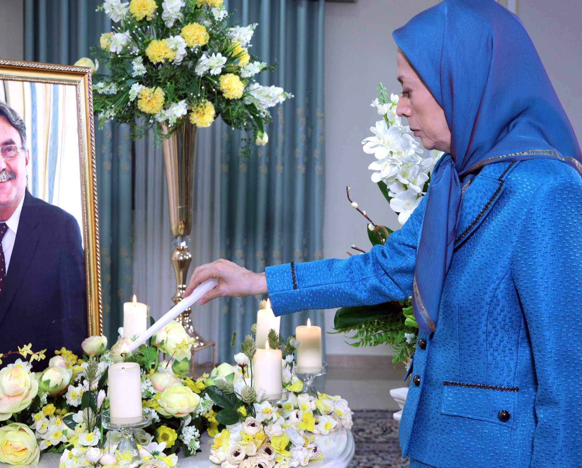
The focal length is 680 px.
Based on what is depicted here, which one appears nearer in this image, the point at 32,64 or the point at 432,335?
the point at 432,335

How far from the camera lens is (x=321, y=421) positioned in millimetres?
1590

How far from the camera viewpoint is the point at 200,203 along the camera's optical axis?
464cm

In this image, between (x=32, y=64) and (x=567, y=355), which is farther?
(x=32, y=64)

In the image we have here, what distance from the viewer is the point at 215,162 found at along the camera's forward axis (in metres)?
4.61

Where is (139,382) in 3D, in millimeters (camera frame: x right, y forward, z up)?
(-295, 1327, -290)

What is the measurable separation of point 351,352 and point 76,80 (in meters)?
3.34

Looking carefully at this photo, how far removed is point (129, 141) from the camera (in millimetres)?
4481

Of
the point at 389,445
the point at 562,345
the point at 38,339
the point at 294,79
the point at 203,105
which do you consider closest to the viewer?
the point at 562,345

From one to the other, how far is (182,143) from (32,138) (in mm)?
1178

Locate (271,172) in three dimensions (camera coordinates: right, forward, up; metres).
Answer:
(-0.13, 4.64, 0.43)

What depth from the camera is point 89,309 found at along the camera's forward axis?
1961 mm

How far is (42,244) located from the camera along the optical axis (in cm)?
189

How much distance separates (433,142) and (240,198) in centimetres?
342

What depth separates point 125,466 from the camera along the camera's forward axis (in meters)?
1.26

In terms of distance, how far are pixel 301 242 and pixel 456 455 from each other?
11.5 feet

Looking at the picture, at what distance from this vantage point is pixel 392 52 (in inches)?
186

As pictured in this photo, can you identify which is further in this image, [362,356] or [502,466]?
[362,356]

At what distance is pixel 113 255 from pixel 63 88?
2717mm

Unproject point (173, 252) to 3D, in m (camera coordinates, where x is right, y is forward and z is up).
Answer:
(-0.54, 3.14, -0.09)

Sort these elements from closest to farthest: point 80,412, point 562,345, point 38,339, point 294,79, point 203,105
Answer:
point 562,345, point 80,412, point 38,339, point 203,105, point 294,79

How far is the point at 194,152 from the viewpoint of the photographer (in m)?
3.07

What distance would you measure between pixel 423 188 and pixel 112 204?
10.7ft
